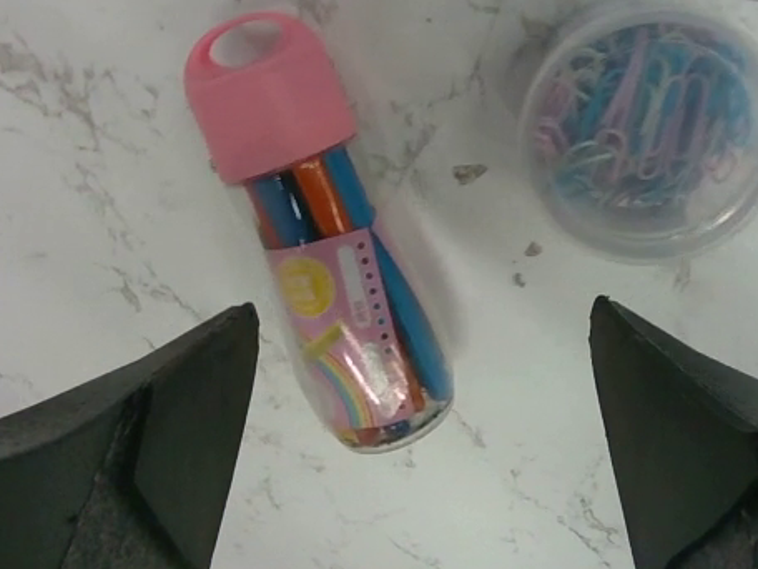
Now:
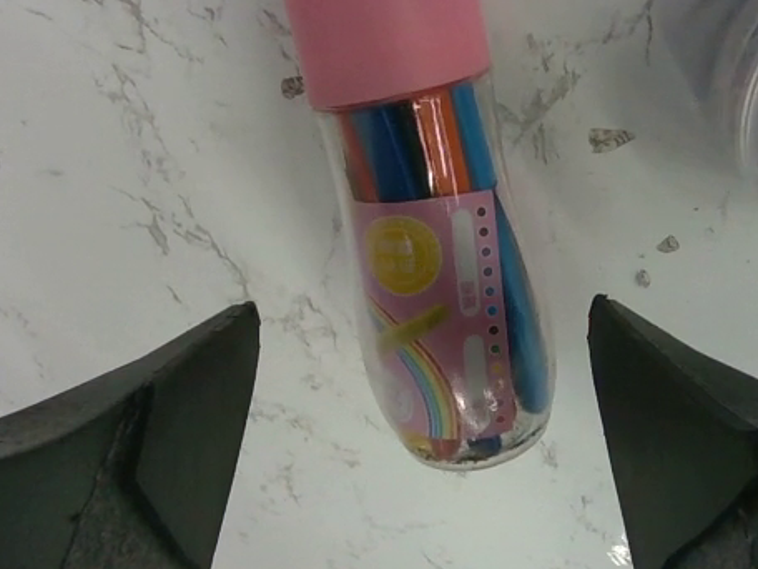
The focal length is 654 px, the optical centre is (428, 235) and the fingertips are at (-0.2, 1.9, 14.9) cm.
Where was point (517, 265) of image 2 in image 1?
[401, 283]
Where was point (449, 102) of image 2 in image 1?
[325, 165]
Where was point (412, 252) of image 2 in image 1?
[311, 284]
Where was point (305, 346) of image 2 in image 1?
[263, 372]
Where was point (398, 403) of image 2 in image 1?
[325, 405]
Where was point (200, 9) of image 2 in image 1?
[138, 111]
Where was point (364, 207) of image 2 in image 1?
[273, 253]
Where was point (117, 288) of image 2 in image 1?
[102, 345]
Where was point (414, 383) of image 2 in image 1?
[332, 386]
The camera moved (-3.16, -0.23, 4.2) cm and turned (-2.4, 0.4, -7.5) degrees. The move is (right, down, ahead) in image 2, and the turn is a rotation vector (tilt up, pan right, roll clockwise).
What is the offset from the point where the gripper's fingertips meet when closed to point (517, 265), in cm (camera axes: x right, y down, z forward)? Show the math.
Same point in image 1: (401, 283)
Lens distortion: small
Without the rotation = (401, 283) rotated by (2.4, -0.4, 7.5) degrees = (392, 251)
Parallax in x = 392 - 517 = -125 px
Pixels from centre = 392 - 428 = -36 px
Depth = (focal length · move right - pixels from centre · move ahead) / parallax = (654 · (-3.16) - (-36) · 4.2) / (-125) = (-2066.64 - (-151.2)) / (-125) = -1915.44 / (-125) = 15.3 cm
Right of the camera = (x - centre x) · depth / focal length = (517 - 428) · 15.3 / 654 = 2.1 cm
Down from the camera = (y - centre y) · depth / focal length = (265 - 235) · 15.3 / 654 = 0.7 cm
From the fingertips = (right, down, depth) - fingertips = (2.1, 0.7, 15.3) - (-0.2, 1.9, 14.9) = (2.3, -1.2, 0.4) cm
If I closed now, would that point be between the fingertips? maybe
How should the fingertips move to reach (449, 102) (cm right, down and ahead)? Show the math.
Same point in image 1: (325, 165)
Lens distortion: small
Without the rotation = (325, 165) rotated by (2.4, -0.4, 7.5) degrees = (332, 124)
Parallax in x = 332 - 449 = -117 px
Pixels from centre = 332 - 428 = -96 px
Depth = (focal length · move right - pixels from centre · move ahead) / parallax = (654 · (-3.16) - (-96) · 4.2) / (-117) = (-2066.64 - (-403.2)) / (-117) = -1663.44 / (-117) = 14.2 cm
Right of the camera = (x - centre x) · depth / focal length = (449 - 428) · 14.2 / 654 = 0.5 cm
Down from the camera = (y - centre y) · depth / focal length = (102 - 235) · 14.2 / 654 = -2.9 cm
From the fingertips = (right, down, depth) - fingertips = (0.5, -2.9, 14.2) - (-0.2, 1.9, 14.9) = (0.7, -4.8, -0.7) cm
If I closed now, would that point be between the fingertips? no
